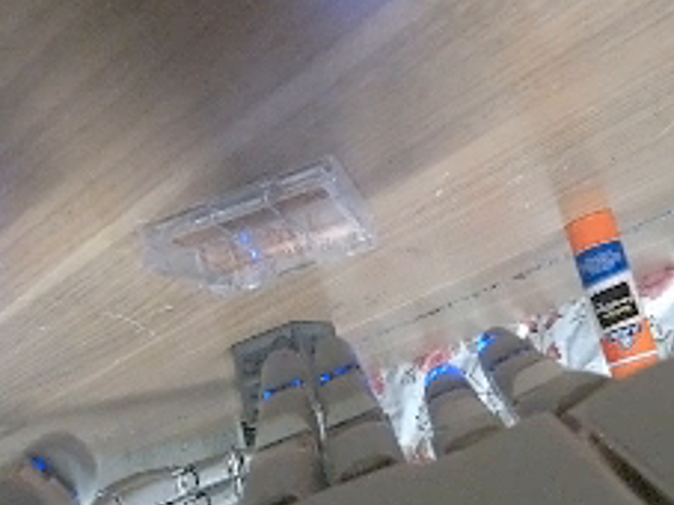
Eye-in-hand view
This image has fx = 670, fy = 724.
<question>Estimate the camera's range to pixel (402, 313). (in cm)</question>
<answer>Close to 52.7cm.</answer>
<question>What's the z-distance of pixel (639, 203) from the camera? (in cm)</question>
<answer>Roughly 38.6cm.</answer>
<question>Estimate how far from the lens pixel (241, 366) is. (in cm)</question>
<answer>That's 45.4cm.</answer>
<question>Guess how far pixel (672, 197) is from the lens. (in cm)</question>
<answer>About 39.3cm.</answer>
